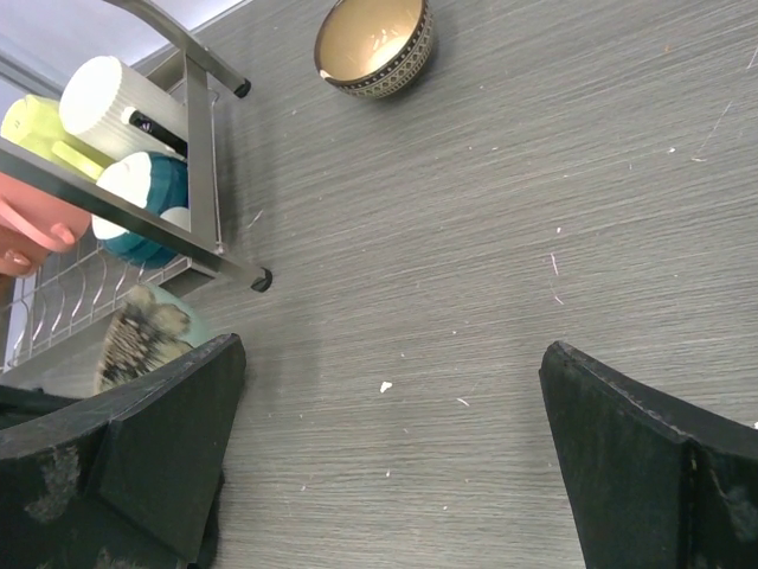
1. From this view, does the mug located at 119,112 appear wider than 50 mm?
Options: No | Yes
Yes
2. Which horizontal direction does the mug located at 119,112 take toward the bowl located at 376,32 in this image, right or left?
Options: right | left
right
